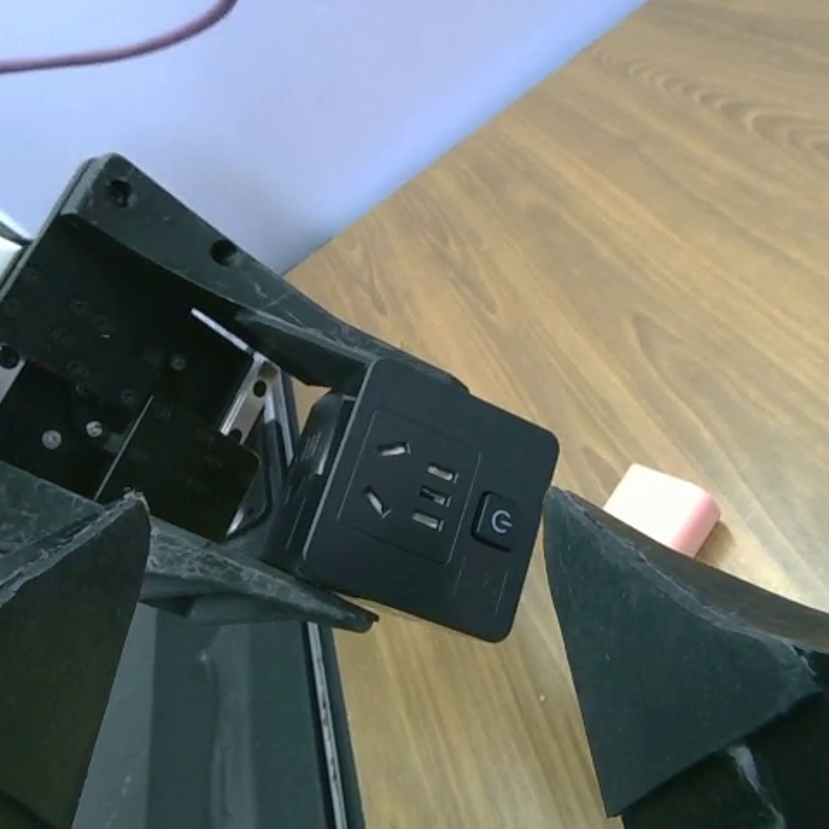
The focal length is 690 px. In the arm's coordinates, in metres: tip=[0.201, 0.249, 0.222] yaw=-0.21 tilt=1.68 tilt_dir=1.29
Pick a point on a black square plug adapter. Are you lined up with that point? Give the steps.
Black square plug adapter: at (417, 491)
Where the gripper would land, going straight down: (408, 570)
Offset right in the picture ≈ 0.008 m
Offset up in the picture ≈ 0.016 m
Picture right, in the arm's axes = (cos(yaw), sin(yaw)) = (cos(-0.21), sin(-0.21)) = (0.978, -0.208)
Picture up, in the arm's axes = (-sin(yaw), cos(yaw)) = (0.208, 0.978)
Move = offset right × picture right + offset up × picture up = 0.008 × (0.978, -0.208) + 0.016 × (0.208, 0.978) = (0.011, 0.014) m
Target = tip + move = (0.201, 0.249) + (0.011, 0.014) = (0.212, 0.263) m
Length of the move = √(0.011² + 0.014²) = 0.018 m
Lined up (within 0.02 m)? 0.018 < 0.02, so yes
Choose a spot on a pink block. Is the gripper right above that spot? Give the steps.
Pink block: at (665, 508)
Where the gripper would land, going straight down: (408, 570)
Offset right in the picture ≈ 0.053 m
Offset up in the picture ≈ 0.093 m
Picture right, in the arm's axes = (cos(yaw), sin(yaw)) = (cos(-0.21), sin(-0.21)) = (0.978, -0.208)
Picture up, in the arm's axes = (-sin(yaw), cos(yaw)) = (0.208, 0.978)
Move = offset right × picture right + offset up × picture up = 0.053 × (0.978, -0.208) + 0.093 × (0.208, 0.978) = (0.071, 0.080) m
Target = tip + move = (0.201, 0.249) + (0.071, 0.080) = (0.272, 0.329) m
Length of the move = √(0.071² + 0.080²) = 0.107 m
Lined up (within 0.02 m)? 0.107 ≥ 0.02, so no
